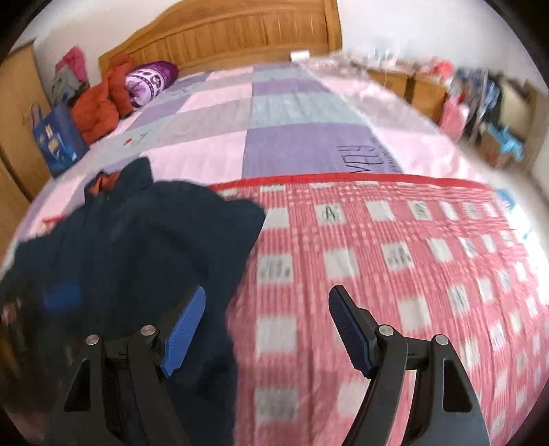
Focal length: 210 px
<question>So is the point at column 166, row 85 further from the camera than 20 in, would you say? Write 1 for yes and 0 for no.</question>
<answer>1</answer>
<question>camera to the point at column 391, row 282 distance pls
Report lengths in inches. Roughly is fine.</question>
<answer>9</answer>
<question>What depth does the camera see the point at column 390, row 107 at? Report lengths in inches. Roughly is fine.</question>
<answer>22</answer>
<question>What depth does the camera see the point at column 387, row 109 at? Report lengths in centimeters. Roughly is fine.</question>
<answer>53</answer>
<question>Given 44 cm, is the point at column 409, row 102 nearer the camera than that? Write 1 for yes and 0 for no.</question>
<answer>0</answer>
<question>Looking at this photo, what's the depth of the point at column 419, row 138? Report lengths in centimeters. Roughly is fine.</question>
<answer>42</answer>
